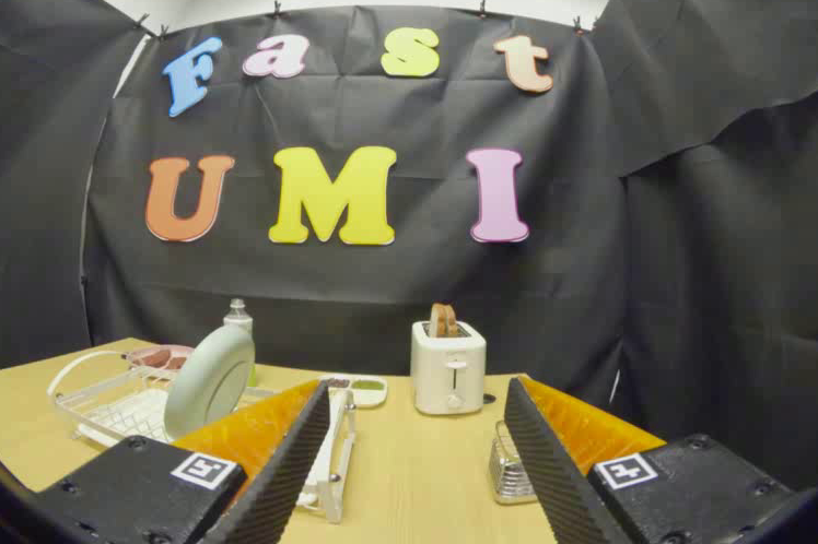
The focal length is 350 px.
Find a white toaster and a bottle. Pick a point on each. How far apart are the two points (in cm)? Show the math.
White toaster: pixel (448, 367), depth ≈ 56.8 cm
Bottle: pixel (240, 317), depth ≈ 65.0 cm
Gap across the image ≈ 43.1 cm
Depth gap = 65.0 − 56.8 = 8.2 cm
Straight-line distance = √(gap across the image² + depth gap²) = √(43.1² + 8.2²) = 43.9 cm
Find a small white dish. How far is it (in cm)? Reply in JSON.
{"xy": [366, 389], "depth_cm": 66.0}
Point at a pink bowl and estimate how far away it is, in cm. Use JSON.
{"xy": [160, 355], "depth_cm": 62.4}
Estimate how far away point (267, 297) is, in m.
0.87
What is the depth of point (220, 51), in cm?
93.4
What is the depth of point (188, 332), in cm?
82.1
